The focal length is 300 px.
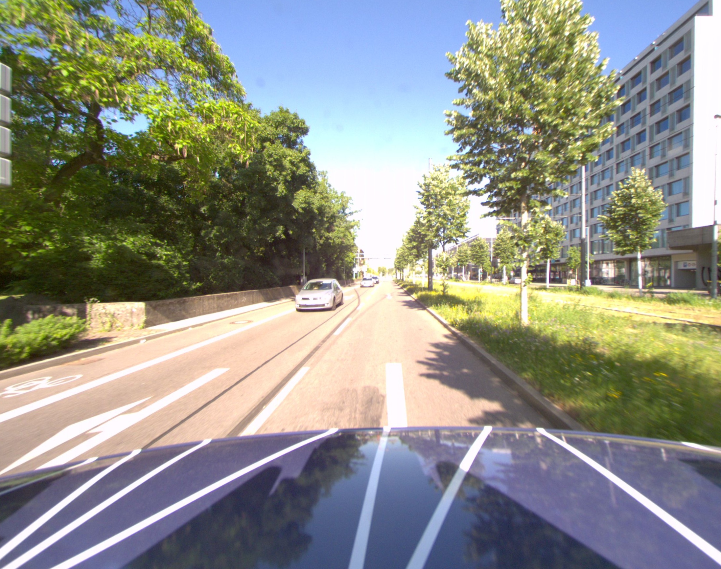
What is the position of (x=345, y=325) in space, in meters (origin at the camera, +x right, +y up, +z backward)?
(-0.46, -1.39, -10.37)

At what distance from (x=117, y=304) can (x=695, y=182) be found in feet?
169

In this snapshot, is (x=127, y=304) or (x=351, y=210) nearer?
(x=127, y=304)

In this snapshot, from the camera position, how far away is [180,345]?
8371mm

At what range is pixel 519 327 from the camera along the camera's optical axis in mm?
6718

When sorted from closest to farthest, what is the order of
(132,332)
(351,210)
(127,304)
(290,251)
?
(132,332), (127,304), (290,251), (351,210)

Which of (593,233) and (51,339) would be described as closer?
(51,339)

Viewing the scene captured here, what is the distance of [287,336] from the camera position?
8974 mm

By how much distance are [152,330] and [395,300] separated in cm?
1230

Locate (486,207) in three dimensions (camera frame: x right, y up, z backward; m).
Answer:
(3.40, 2.04, -7.66)

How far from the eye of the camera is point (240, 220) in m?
20.2

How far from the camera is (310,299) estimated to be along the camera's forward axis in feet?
43.6

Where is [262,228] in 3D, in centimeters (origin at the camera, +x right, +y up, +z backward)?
(-595, 348, -1912)

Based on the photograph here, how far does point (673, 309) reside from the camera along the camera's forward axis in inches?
429

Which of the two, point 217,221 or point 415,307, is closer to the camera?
point 415,307

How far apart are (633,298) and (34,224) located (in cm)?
2560

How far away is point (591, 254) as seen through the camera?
47855 mm

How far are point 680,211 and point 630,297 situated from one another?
31.4 metres

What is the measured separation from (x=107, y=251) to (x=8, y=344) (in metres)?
4.73

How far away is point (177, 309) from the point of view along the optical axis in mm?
11134

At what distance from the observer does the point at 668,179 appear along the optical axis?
3339 centimetres

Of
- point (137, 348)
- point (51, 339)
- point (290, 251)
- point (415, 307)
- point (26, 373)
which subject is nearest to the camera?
point (26, 373)

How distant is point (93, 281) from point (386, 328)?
30.0 feet
